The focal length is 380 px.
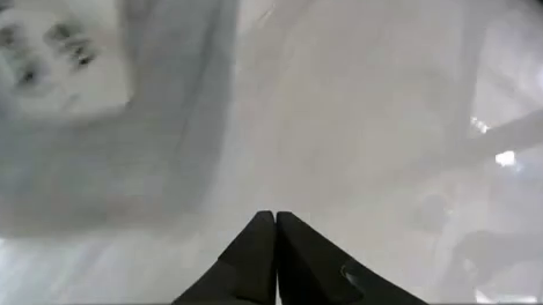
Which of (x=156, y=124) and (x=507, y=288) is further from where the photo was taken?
(x=507, y=288)

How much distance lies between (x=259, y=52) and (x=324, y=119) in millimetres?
62

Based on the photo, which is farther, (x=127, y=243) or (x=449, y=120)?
(x=449, y=120)

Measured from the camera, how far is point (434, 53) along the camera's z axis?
328 mm

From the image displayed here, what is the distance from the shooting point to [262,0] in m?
0.265

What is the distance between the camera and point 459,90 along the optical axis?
0.326m

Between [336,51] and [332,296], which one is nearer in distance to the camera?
[332,296]

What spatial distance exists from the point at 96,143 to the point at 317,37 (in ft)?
0.564

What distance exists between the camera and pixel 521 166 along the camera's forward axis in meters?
0.330

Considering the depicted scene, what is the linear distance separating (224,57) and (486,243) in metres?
0.233

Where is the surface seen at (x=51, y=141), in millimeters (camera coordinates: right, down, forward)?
(-111, -6, 179)

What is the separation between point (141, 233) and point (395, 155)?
0.596ft

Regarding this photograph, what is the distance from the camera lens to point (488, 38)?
0.367 metres

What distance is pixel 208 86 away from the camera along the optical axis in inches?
8.91

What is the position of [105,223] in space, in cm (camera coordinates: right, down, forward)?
(-8.2, 3.5, 17.8)

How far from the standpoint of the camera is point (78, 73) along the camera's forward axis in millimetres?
195

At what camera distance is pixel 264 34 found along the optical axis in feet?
0.843

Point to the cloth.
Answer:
(39,69)
